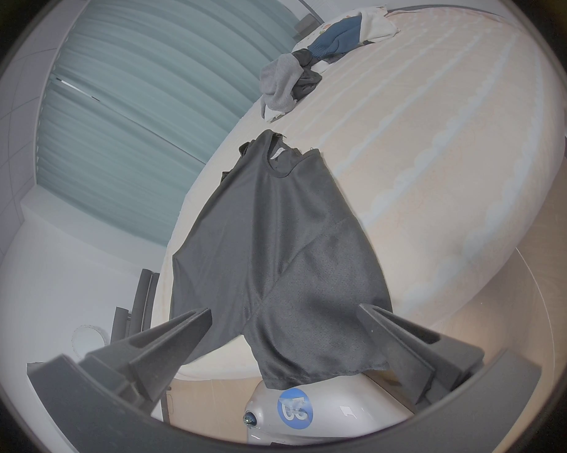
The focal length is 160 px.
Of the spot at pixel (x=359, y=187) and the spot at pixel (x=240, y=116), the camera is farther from the spot at pixel (x=240, y=116).
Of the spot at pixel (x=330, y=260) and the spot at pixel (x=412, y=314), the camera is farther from the spot at pixel (x=330, y=260).
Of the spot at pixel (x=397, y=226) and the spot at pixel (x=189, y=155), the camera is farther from the spot at pixel (x=189, y=155).
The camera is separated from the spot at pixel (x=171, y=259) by 686 mm.
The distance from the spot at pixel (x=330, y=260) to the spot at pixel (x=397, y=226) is 61 mm.
